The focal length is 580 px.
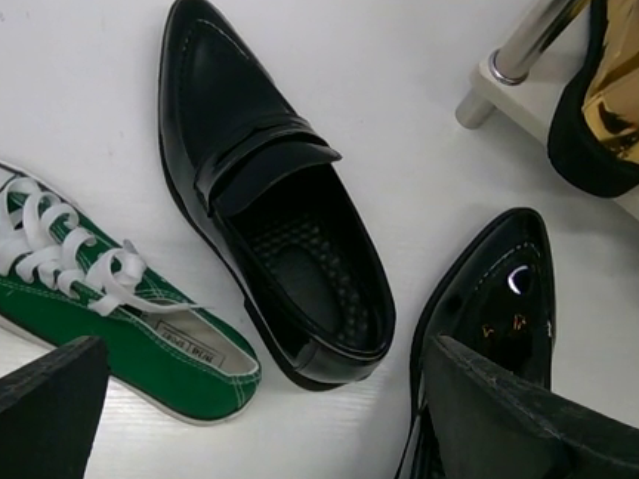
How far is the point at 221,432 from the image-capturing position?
37.5 centimetres

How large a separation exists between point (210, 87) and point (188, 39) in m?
0.047

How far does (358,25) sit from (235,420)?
336 mm

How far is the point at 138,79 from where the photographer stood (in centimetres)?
44.9

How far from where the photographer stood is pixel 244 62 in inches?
16.31

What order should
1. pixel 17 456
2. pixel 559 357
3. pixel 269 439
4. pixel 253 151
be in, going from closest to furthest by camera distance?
pixel 17 456, pixel 253 151, pixel 269 439, pixel 559 357

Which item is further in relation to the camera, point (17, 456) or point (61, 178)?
point (61, 178)

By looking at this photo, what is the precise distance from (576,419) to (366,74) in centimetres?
42.9

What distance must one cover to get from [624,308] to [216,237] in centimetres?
32.4

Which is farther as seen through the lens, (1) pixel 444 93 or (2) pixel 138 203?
(1) pixel 444 93

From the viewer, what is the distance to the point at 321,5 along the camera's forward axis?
0.501 meters

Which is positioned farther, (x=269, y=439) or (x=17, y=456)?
(x=269, y=439)

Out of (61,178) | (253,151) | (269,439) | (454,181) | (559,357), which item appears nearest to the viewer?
(253,151)

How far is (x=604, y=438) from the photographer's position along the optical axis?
80 millimetres

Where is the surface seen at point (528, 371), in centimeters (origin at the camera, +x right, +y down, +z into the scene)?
(13.5, 8.6, 37.6)

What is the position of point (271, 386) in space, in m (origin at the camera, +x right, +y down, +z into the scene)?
(-0.033, 0.101, 0.391)

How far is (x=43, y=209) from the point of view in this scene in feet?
1.127

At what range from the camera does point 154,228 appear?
0.413 metres

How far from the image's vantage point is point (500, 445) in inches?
3.87

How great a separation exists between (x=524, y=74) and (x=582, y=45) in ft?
0.185

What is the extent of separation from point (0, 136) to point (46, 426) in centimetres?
37.1

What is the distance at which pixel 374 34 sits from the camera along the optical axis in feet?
1.646

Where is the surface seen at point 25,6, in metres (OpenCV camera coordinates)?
(-0.229, -0.182, 0.451)
